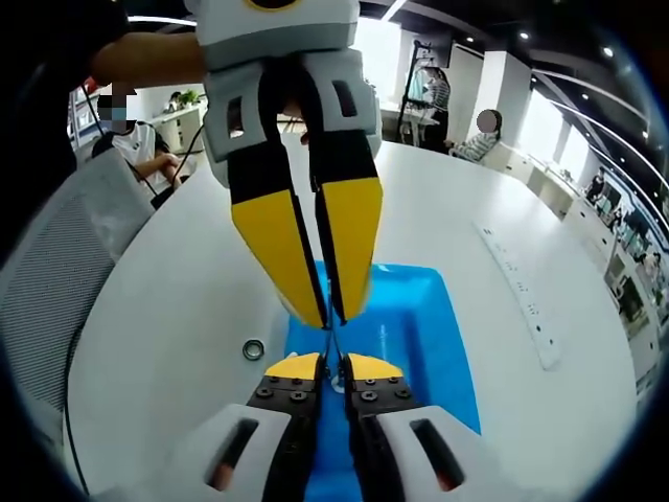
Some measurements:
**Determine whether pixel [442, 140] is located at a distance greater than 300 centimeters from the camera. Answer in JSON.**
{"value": false}

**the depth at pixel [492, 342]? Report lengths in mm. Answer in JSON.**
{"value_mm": 182}

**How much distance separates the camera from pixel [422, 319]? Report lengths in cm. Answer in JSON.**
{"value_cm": 18.5}

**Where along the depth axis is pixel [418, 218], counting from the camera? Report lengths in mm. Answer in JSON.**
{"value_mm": 334}

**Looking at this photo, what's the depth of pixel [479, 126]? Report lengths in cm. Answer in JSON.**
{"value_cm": 139.5}

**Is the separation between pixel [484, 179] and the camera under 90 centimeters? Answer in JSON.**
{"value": true}

